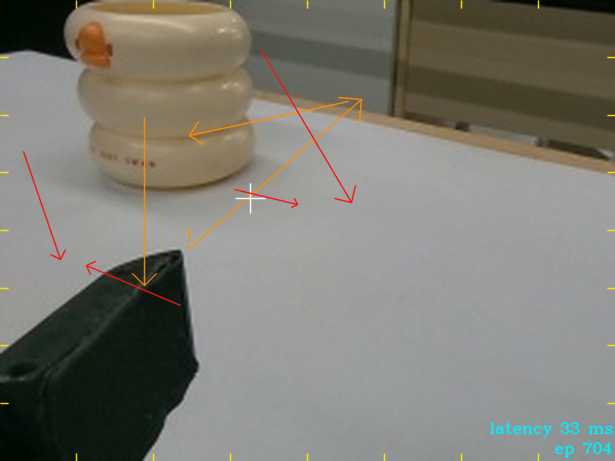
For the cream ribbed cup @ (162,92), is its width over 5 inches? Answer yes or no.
no
